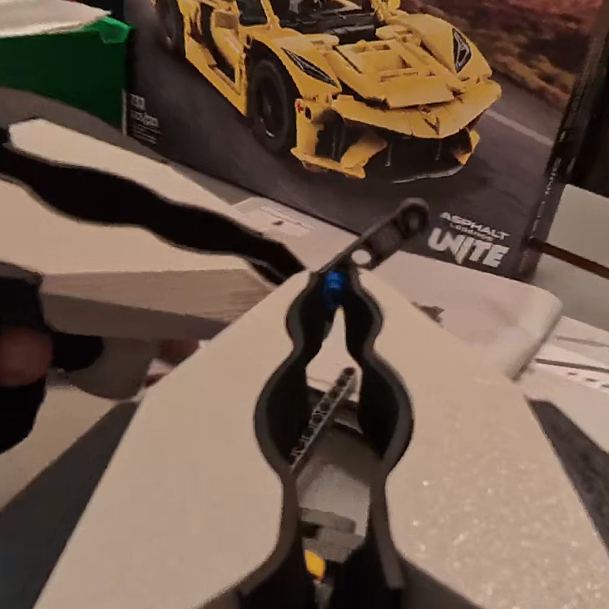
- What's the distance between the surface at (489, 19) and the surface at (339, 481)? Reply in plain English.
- About 28.9 cm, straight-line.
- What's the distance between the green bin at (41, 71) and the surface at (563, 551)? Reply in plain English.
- About 54.5 cm, straight-line.
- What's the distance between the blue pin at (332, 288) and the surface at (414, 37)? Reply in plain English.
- About 33.5 cm, straight-line.
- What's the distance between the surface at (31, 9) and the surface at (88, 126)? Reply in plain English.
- About 39.5 cm, straight-line.
